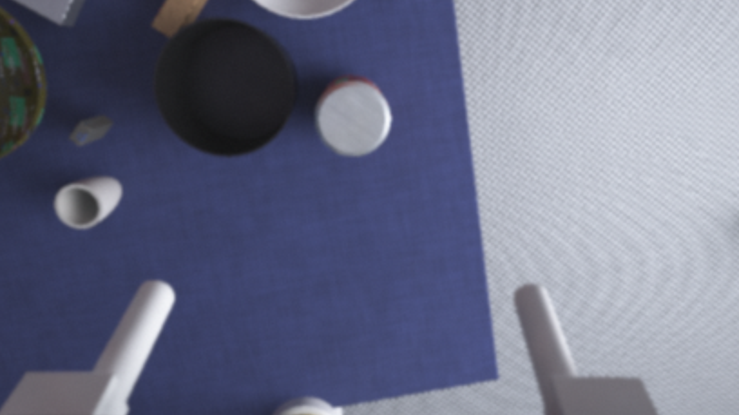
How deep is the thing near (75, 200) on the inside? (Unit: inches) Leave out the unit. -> 2
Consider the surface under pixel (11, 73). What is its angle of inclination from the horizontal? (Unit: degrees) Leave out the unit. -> 2
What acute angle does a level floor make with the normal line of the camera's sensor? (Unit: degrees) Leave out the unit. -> 73
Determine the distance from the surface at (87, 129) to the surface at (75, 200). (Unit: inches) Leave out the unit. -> 3
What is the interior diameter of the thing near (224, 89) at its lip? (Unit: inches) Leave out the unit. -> 5
